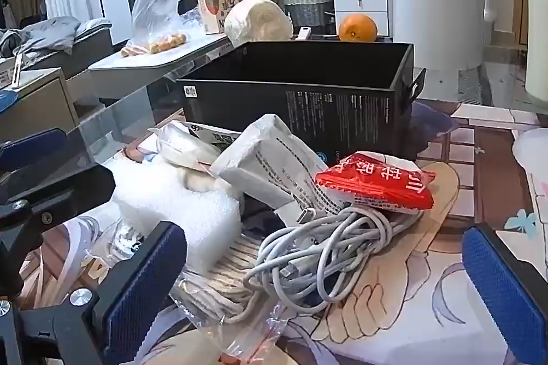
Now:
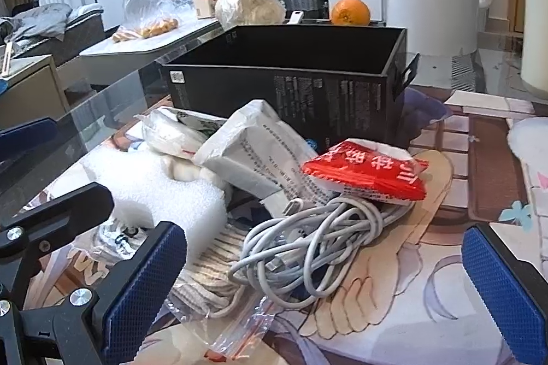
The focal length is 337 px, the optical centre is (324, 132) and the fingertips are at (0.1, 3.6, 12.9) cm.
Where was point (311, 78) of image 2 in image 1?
[321, 93]
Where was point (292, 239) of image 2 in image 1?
[304, 246]
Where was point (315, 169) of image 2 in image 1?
[327, 179]
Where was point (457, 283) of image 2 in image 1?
[463, 289]
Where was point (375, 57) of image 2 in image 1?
[382, 72]
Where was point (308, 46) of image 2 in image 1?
[317, 62]
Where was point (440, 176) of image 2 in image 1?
[447, 187]
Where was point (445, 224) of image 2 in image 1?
[452, 233]
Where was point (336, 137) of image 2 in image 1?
[346, 150]
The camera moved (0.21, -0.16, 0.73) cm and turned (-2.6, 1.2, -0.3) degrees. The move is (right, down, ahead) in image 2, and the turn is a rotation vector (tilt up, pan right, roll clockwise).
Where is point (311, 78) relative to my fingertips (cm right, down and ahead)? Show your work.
In image 1: (321, 93)
Lens distortion: small
With the camera's turn undone = (321, 93) rotated by (2.6, -1.2, 0.3) degrees = (314, 77)
Shift in x = 314 − 311 = 3 px, too small to triangulate
Estimated depth ≈ 20.2 cm
Right of the camera = (x − centre x) × depth ÷ focal length = (311 − 324) × 20.2 ÷ 337 = -0.8 cm
Down from the camera = (y − centre y) × depth ÷ focal length = (78 − 132) × 20.2 ÷ 337 = -3.2 cm
From the fingertips = (right, down, depth) − fingertips = (-0.8, -3.2, 20.2) − (0.1, 3.6, 12.9) = (-0.9, -6.8, 7.3) cm
If I closed now, would that point be between the fingertips? no
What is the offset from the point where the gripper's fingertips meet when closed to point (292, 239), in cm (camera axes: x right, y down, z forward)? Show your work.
In image 1: (304, 246)
Lens distortion: too large to triangulate
Estimated depth ≈ 14.8 cm
Right of the camera ≈ -1.5 cm
Down from the camera ≈ 4.9 cm
From the fingertips = (right, down, depth) − fingertips = (-1.5, 4.9, 14.8) − (0.1, 3.6, 12.9) = (-1.6, 1.3, 1.9) cm
If I closed now, would that point be between the fingertips? no
